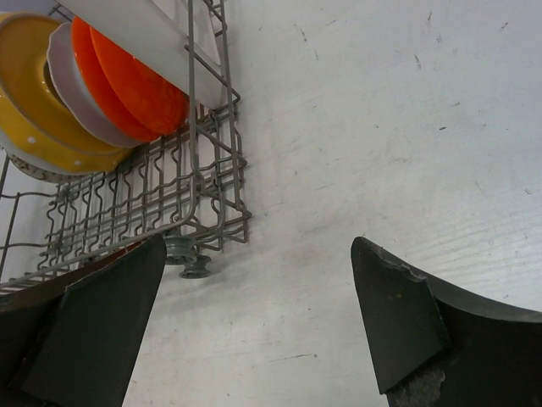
To reach the speckled grey plate @ column 32, row 171, the hand has to go left.
To be level with the speckled grey plate @ column 32, row 171, the gripper must still advance 183 mm.
